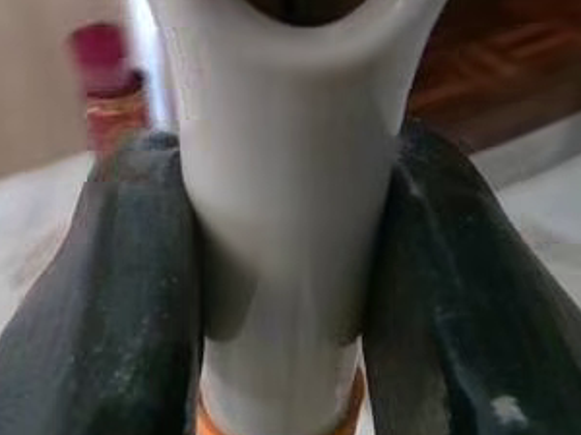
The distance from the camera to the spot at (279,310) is 0.08 meters.
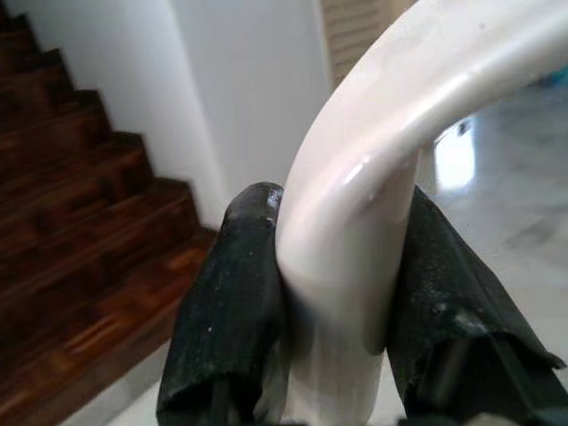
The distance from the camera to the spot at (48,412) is 0.83 meters.
